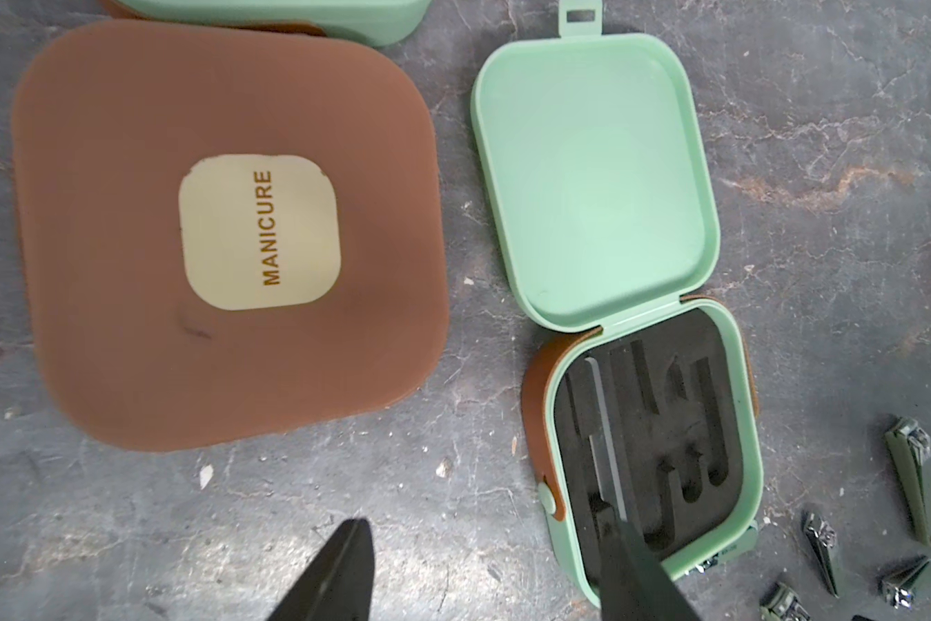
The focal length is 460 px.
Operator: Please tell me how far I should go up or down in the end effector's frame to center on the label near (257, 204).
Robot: 0.049 meters up
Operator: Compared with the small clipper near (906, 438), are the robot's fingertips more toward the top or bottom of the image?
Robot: bottom
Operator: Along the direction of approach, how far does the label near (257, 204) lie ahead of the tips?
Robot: 0.062 meters
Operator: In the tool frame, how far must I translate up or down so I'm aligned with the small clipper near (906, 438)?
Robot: 0.116 meters down
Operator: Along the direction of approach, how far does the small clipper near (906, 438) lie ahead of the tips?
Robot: 0.149 meters
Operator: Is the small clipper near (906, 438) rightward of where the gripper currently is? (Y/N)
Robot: Y
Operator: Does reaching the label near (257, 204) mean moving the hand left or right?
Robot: left
